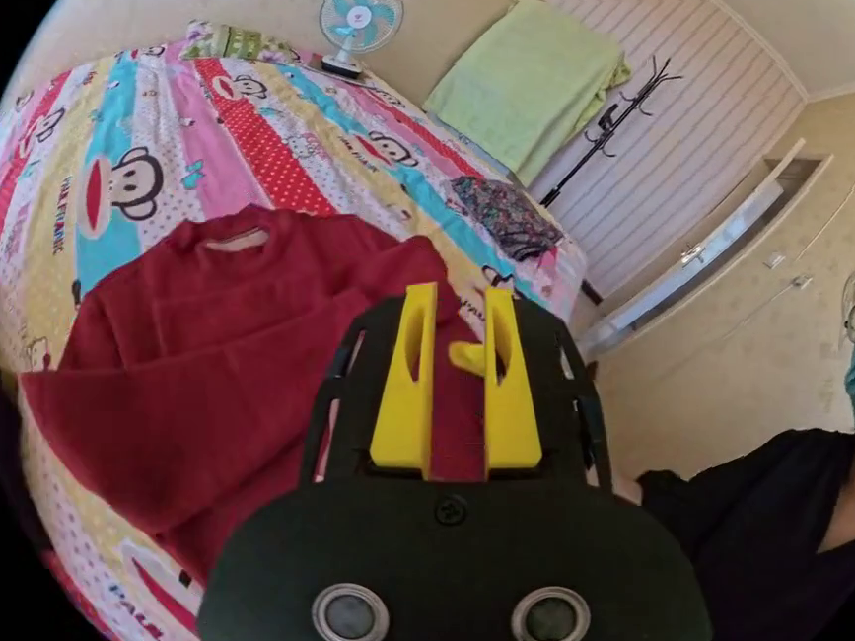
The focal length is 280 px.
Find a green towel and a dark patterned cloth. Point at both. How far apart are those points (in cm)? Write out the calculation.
Green towel: at (536, 76), depth ≈ 186.3 cm
Dark patterned cloth: at (510, 217), depth ≈ 91.4 cm
Offset across the image ≈ 163.6 cm
Depth offset = 186.3 - 91.4 = 94.9 cm
Distance = √(offset across the image² + depth offset²) = √(163.6² + 94.9²) = 189.1 cm
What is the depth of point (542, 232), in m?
1.000
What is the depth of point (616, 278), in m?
2.950
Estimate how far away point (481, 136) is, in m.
2.259
